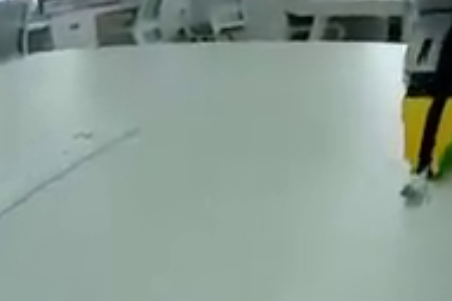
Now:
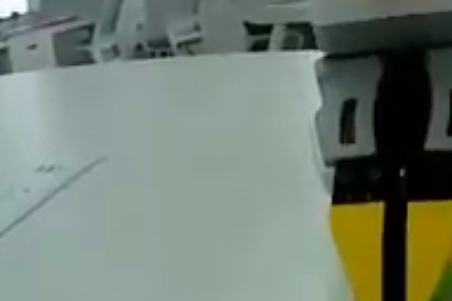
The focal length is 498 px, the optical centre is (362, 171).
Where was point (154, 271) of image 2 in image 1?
[179, 220]
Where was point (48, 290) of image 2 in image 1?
[82, 231]
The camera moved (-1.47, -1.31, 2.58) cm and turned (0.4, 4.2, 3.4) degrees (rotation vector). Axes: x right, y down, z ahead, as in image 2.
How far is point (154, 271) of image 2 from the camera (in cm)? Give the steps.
Same point in image 1: (179, 220)
Lens distortion: too large to triangulate
Depth by eye ≈ 21.4 cm
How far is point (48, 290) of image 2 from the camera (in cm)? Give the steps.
Same point in image 1: (82, 231)
Lens distortion: too large to triangulate
Depth by eye ≈ 19.5 cm
